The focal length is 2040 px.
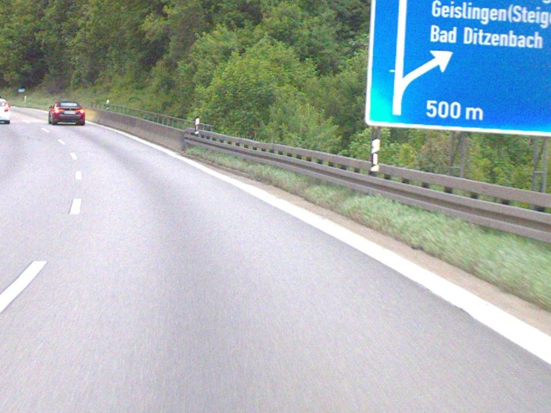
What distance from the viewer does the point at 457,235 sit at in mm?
24905

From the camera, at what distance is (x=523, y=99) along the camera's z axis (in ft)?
148

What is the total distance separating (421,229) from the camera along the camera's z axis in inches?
1104

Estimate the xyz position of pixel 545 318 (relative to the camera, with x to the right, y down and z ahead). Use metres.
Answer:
(2.20, 0.91, 16.73)

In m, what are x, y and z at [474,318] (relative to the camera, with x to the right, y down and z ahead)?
(1.61, 0.90, 16.62)

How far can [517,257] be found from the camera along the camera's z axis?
2081 cm

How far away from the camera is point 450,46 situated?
44.9 m

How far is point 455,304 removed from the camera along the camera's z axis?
1785 centimetres

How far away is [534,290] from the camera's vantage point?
19.2 m

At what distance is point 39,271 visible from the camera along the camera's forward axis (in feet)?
67.9

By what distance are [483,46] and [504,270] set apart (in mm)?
24550

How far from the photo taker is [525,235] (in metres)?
24.0

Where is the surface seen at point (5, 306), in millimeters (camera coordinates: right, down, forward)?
(-2237, 823, 16872)
